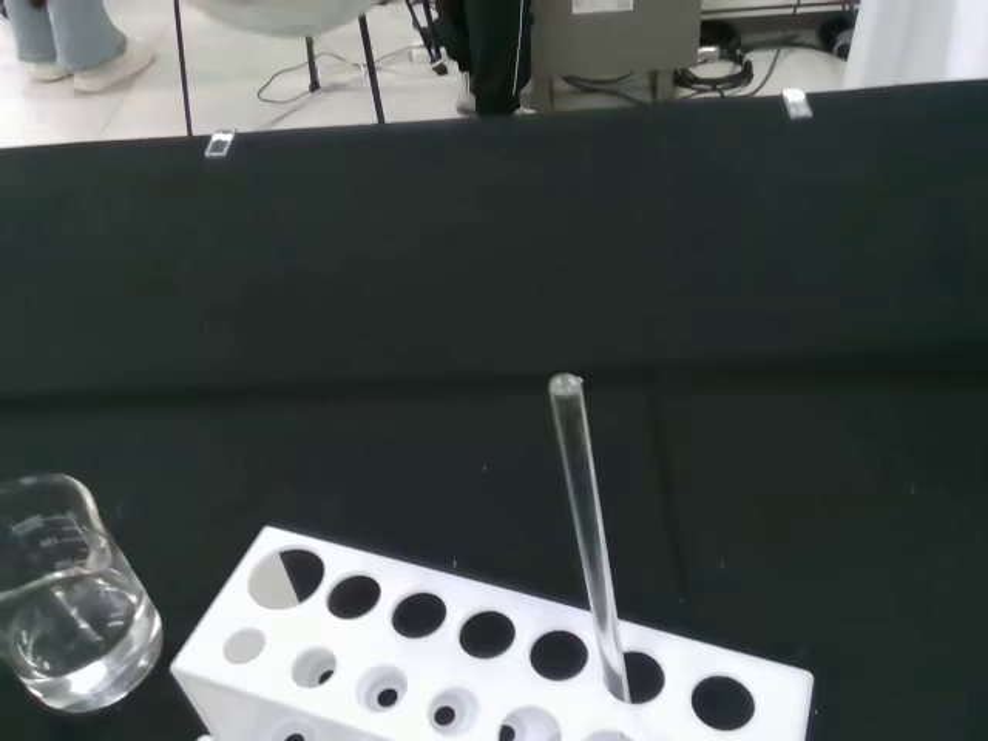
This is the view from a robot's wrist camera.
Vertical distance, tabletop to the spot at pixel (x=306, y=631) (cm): 8.7
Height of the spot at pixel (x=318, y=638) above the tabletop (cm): 8.8
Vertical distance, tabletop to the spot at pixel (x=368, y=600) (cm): 7.7
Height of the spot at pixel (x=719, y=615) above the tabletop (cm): 0.0
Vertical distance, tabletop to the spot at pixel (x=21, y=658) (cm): 4.6
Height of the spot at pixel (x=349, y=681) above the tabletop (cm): 8.8
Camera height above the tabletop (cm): 40.5
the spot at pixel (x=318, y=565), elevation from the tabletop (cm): 7.7
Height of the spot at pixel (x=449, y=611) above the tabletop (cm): 8.8
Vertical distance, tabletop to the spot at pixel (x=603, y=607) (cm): 14.7
